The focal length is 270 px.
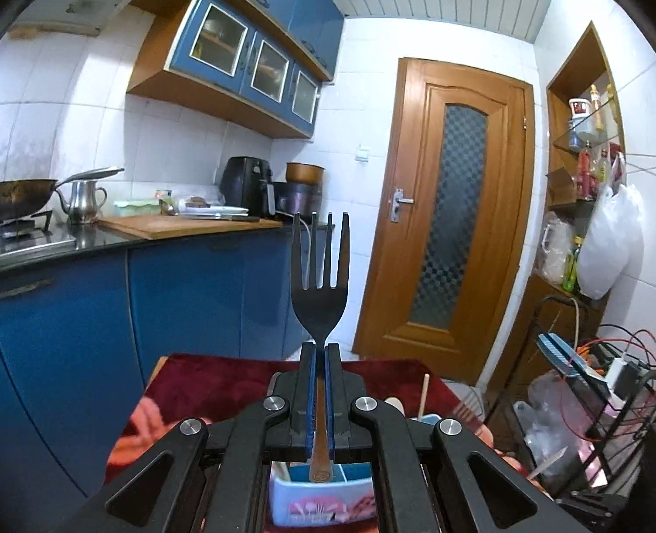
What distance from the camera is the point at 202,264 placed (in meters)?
0.755

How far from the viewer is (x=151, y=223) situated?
25.53 inches

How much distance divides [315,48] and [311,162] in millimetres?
743

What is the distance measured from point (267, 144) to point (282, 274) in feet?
3.152

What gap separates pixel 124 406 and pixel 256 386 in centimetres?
48.6

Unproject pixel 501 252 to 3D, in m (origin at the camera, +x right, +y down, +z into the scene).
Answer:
(0.966, -0.089, 1.278)

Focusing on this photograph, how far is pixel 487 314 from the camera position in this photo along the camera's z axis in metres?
1.348

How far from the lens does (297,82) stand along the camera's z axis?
124.7 cm

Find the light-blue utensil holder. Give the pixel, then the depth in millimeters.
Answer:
(324, 500), 172 millimeters

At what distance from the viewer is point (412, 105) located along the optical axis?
1.262 metres

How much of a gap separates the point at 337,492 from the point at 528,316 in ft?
4.354

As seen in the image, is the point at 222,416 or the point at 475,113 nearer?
the point at 222,416

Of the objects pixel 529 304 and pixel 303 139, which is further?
pixel 303 139

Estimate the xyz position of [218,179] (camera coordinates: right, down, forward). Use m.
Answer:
(-0.594, -0.483, 1.337)

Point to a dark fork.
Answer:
(320, 306)

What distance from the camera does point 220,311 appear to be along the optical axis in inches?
34.52

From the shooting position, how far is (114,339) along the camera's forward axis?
489mm

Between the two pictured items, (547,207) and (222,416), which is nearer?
(222,416)

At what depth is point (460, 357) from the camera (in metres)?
1.436
